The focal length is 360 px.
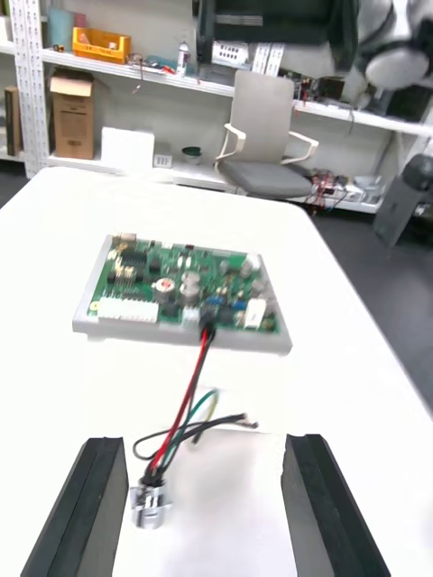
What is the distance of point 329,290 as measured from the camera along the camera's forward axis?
704mm

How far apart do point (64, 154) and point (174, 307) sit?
2.56m

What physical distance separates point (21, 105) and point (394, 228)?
2.73 metres

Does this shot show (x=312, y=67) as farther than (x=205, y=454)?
Yes

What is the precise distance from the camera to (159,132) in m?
2.85

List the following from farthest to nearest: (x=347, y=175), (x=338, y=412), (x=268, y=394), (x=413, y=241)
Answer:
(x=347, y=175) → (x=413, y=241) → (x=338, y=412) → (x=268, y=394)

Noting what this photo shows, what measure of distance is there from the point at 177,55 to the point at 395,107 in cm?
167.1

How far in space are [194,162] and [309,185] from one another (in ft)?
3.78

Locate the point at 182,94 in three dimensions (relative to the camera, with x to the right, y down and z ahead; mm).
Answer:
(-236, -1485, 2700)

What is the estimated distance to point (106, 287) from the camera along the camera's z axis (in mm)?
342

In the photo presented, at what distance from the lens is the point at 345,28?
257mm

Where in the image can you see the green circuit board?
(180, 279)

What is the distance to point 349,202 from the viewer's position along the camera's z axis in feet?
9.73

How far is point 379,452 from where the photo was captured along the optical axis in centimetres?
41.7

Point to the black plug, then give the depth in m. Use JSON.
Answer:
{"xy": [206, 315], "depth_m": 0.320}

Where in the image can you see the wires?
[188, 398]

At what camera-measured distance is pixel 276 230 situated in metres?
0.90

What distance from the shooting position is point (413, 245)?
9.111 ft

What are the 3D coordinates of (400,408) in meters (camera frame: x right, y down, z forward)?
(0.257, 0.167, 0.481)

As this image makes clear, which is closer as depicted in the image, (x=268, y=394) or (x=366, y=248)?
(x=268, y=394)
